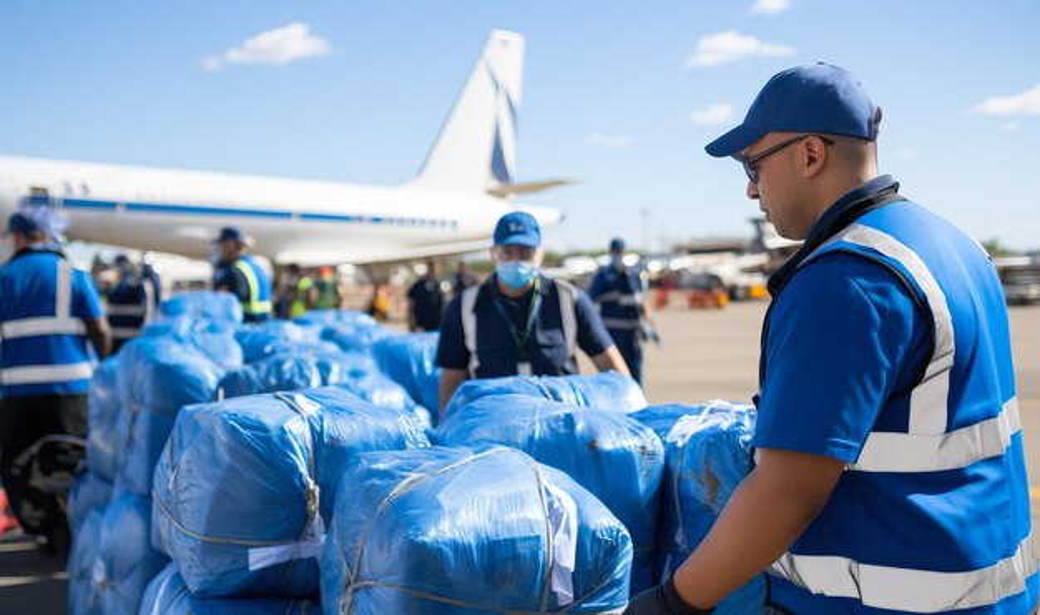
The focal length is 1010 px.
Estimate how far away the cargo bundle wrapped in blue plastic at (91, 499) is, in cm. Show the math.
Opposite edges: (101, 478), (71, 531)
True size ≈ 33.3 cm
Size in the image = √((101 − 71)² + (531 − 478)²) = 61 px
Depth = focal length × true size / size in the image = 1010 × 33.3 / 61 = 551.4 cm
